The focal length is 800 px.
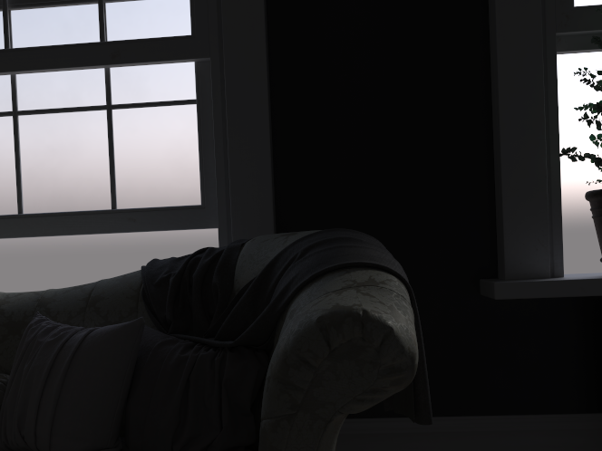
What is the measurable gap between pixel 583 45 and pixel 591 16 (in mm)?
116

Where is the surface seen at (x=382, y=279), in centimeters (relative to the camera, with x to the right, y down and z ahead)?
(21, 14, 209)

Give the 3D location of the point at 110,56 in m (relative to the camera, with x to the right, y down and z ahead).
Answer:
(-0.82, -0.72, 3.44)

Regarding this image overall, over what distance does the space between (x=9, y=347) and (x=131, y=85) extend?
1.30m

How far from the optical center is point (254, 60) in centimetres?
339

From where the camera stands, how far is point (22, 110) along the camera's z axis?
353cm

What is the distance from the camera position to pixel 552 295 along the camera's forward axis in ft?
10.4

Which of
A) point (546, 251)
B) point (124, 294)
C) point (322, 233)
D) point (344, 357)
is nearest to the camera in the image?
point (344, 357)

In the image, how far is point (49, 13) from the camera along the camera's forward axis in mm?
3479

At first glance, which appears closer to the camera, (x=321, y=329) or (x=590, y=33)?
(x=321, y=329)

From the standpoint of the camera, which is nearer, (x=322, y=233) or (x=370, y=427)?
(x=322, y=233)

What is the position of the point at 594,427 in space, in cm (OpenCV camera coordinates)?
(123, 85, 343)

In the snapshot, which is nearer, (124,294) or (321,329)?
(321,329)

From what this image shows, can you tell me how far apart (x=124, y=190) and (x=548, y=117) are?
1802mm

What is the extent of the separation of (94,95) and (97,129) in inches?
5.8

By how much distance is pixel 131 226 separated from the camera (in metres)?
3.47

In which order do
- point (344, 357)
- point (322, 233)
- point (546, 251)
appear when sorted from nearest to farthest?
point (344, 357) < point (322, 233) < point (546, 251)

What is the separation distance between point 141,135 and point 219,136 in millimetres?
365

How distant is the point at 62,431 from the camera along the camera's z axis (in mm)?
2379

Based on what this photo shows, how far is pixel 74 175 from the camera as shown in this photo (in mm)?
3513

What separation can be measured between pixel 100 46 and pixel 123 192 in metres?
0.63

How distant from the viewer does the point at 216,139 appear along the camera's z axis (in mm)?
3417

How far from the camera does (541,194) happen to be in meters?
3.34
